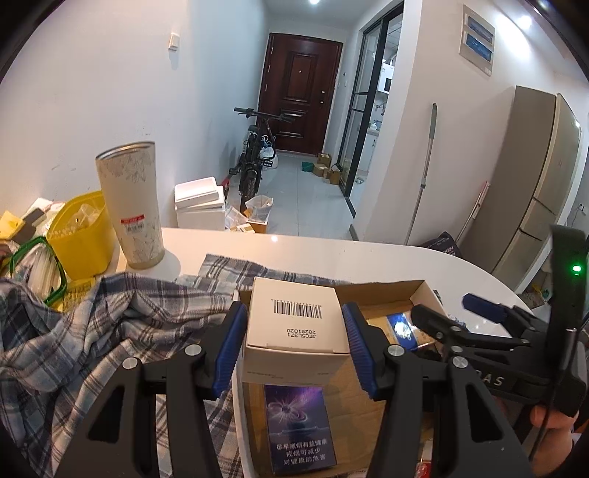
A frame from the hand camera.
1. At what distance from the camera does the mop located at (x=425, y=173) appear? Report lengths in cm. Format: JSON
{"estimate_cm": 121.1}
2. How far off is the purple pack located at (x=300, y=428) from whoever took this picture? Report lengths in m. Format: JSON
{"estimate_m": 0.138}
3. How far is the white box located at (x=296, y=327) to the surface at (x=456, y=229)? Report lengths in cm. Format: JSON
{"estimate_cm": 195.3}
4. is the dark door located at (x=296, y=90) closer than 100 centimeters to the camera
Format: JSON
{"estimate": false}
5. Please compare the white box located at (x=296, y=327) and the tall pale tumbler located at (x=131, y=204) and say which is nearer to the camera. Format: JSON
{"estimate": "white box"}
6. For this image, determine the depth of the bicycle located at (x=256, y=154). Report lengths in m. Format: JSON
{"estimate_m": 2.161}
